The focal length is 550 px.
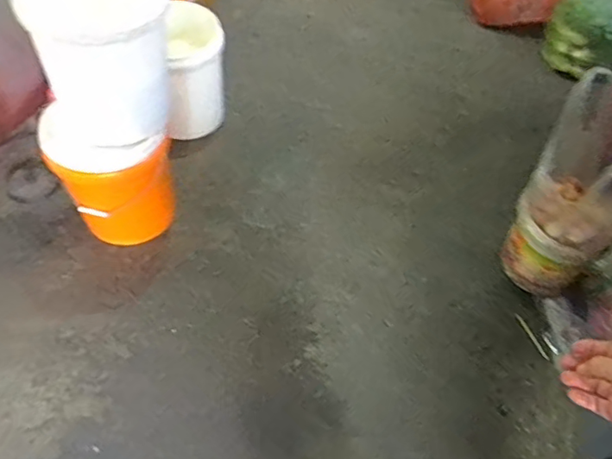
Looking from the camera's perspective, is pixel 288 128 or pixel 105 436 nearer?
pixel 105 436

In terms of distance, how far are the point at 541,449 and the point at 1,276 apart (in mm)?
1542

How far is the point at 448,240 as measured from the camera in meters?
1.78

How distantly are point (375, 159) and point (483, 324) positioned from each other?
82.4 cm

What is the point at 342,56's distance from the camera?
7.046ft

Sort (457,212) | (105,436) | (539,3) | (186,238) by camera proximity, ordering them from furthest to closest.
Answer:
(539,3), (457,212), (186,238), (105,436)

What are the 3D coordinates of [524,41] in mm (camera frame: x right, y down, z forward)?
(970, -833, 2399)

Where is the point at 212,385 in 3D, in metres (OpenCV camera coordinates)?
(-0.246, 0.412, 1.470)

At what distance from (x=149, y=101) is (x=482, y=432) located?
1.21 metres

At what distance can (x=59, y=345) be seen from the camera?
1489 millimetres

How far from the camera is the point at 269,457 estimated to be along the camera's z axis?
54.36 inches

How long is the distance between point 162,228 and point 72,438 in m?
0.61

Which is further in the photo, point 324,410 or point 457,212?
point 457,212

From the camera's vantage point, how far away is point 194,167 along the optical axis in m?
2.18

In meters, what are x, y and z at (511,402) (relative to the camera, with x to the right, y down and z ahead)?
(0.546, 0.460, 1.438)

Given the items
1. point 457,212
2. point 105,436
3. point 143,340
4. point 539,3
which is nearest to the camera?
point 105,436

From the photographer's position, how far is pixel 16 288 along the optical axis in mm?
1579

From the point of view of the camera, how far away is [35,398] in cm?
139.9

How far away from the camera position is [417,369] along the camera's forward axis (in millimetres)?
1500

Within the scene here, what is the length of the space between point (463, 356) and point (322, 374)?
393 millimetres

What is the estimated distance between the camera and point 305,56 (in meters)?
2.14

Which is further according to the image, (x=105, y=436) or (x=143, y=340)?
(x=143, y=340)

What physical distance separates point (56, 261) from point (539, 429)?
142.4cm
